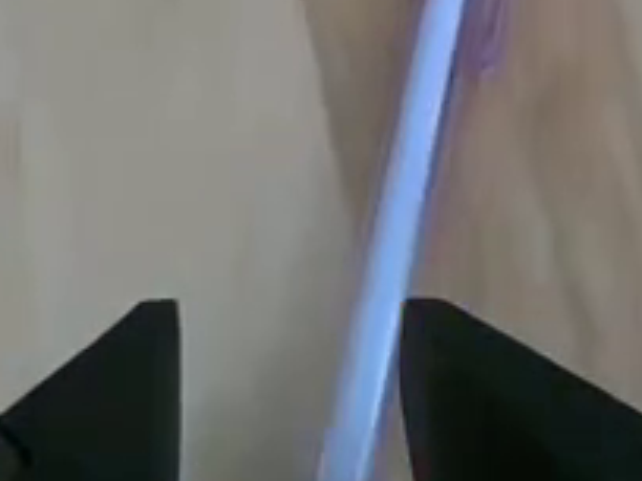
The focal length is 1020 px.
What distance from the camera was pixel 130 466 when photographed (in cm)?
7.3

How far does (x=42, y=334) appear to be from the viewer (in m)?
0.131

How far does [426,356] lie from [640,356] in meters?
0.049

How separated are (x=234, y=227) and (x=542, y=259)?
0.135ft

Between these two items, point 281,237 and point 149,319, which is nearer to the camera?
point 149,319

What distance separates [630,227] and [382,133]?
3.5cm

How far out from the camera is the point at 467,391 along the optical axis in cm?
8.8

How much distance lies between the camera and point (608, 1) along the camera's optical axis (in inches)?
6.16

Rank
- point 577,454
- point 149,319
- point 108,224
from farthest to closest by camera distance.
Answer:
point 108,224, point 149,319, point 577,454

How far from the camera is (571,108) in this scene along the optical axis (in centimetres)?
14.8

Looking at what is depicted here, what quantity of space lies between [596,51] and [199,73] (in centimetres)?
5.8

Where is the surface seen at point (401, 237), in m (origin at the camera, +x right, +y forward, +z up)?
(0.010, 0.134, 0.001)

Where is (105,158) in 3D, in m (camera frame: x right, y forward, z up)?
(-0.031, 0.141, 0.012)

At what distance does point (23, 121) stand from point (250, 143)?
0.108 ft

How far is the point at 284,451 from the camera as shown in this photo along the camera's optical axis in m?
0.127

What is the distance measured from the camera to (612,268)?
5.48 inches

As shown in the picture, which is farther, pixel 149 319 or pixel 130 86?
pixel 130 86

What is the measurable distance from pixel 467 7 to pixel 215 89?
0.039 metres

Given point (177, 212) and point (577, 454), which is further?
point (177, 212)

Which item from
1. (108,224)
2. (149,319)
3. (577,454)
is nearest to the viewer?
(577,454)

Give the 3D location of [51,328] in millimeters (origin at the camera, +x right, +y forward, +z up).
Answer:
(-35, 131, -11)

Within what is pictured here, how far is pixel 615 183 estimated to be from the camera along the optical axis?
0.473ft

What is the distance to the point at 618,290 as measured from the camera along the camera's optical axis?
13.8cm
